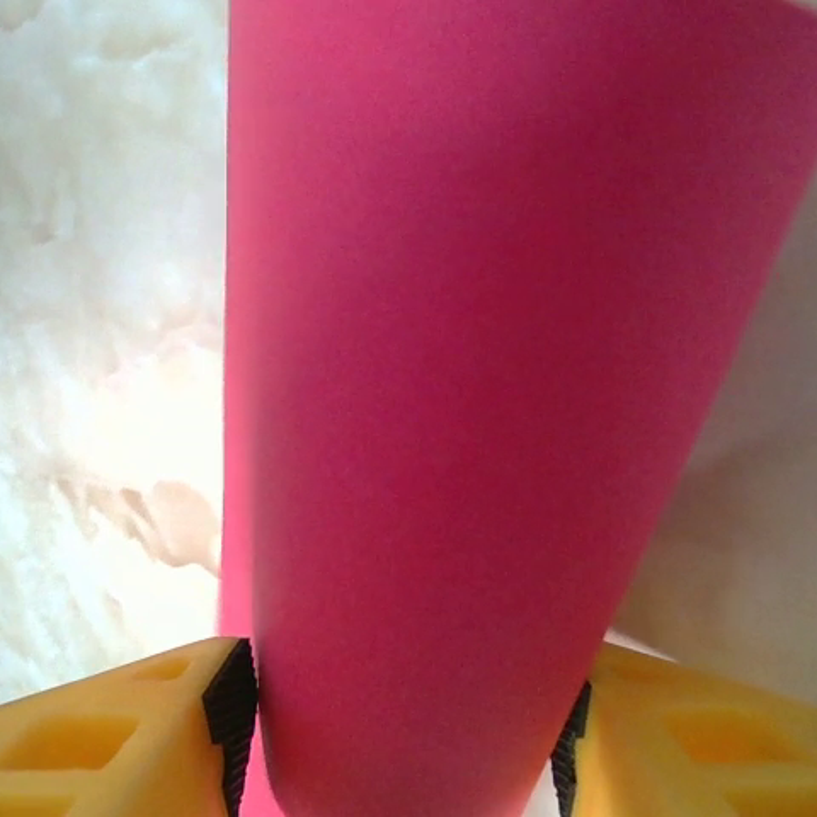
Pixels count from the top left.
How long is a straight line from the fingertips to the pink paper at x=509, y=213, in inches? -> 2.6 inches
